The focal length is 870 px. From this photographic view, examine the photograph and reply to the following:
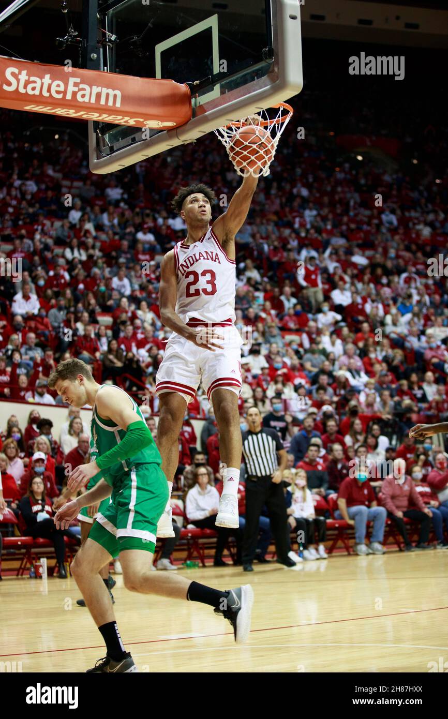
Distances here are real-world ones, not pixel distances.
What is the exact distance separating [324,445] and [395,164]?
15405 mm

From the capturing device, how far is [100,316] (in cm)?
1698

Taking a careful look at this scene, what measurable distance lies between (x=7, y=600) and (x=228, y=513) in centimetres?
468

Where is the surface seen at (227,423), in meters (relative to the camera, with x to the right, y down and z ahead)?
(0.03, 0.46, 6.18)

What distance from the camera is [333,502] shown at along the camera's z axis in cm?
1474

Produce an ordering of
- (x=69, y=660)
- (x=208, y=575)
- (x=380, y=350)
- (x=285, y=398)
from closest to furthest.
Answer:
(x=69, y=660) → (x=208, y=575) → (x=285, y=398) → (x=380, y=350)

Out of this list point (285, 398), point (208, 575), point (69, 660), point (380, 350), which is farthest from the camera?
point (380, 350)

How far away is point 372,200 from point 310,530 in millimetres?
14678

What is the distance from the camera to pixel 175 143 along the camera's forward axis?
6.37 metres

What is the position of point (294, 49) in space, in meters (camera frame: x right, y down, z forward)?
(0.45, -1.97, 5.51)

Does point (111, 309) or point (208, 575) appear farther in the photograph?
point (111, 309)

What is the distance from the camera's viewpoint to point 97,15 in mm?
6594

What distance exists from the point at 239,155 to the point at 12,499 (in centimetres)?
783

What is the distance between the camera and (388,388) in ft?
59.9

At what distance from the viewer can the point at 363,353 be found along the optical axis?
19.4 metres

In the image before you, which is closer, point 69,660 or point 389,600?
point 69,660

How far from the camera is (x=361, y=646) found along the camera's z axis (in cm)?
621

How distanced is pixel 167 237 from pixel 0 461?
10082 millimetres

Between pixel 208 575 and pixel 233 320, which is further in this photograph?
pixel 208 575

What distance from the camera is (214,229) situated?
21.4ft

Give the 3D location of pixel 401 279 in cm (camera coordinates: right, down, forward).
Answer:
(468, -211, 2289)

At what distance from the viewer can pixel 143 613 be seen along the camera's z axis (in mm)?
8609

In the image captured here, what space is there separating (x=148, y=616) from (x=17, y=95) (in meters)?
5.00
